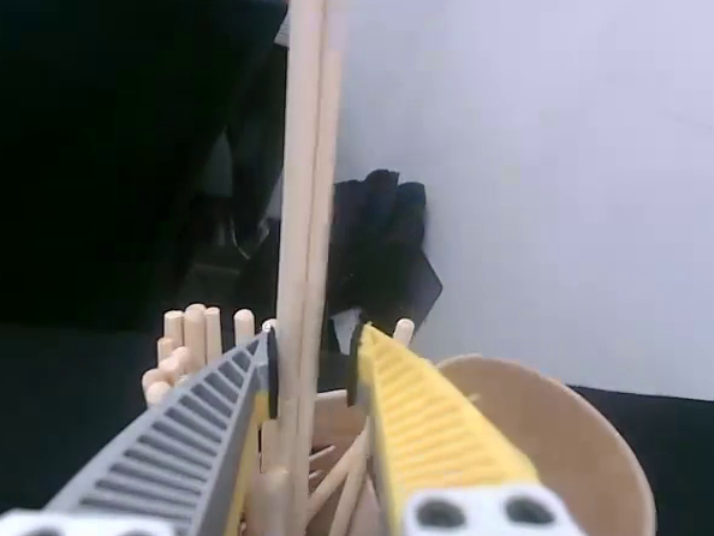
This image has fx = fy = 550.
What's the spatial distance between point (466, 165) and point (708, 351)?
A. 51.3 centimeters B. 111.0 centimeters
A. 51.3 centimeters

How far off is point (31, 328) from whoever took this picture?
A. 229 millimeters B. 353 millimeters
B. 353 millimeters

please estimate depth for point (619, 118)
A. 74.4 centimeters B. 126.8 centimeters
A. 74.4 centimeters

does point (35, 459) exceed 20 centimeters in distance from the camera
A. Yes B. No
A. Yes

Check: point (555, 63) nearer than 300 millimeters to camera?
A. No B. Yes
A. No

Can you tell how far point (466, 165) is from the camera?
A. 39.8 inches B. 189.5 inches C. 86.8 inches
A. 39.8 inches

